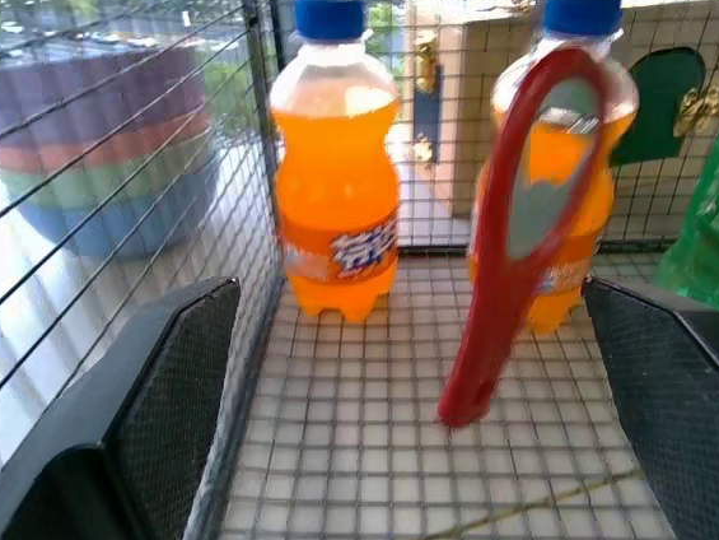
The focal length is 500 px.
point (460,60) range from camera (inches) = 12.7
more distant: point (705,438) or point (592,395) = point (592,395)
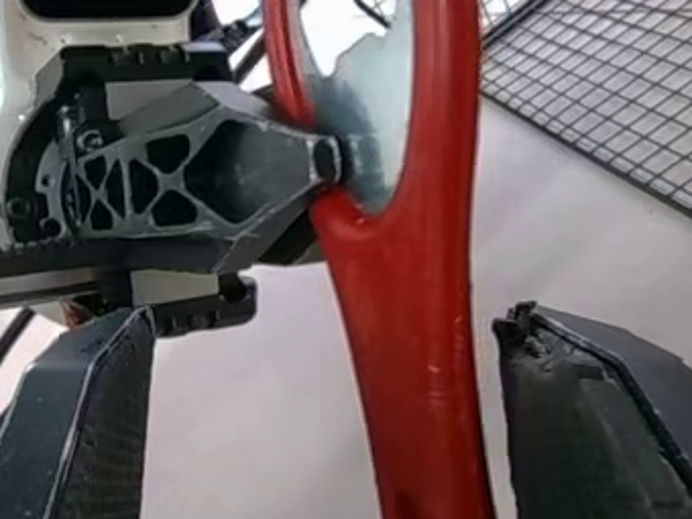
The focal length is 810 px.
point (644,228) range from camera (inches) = 12.0
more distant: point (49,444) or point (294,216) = point (294,216)
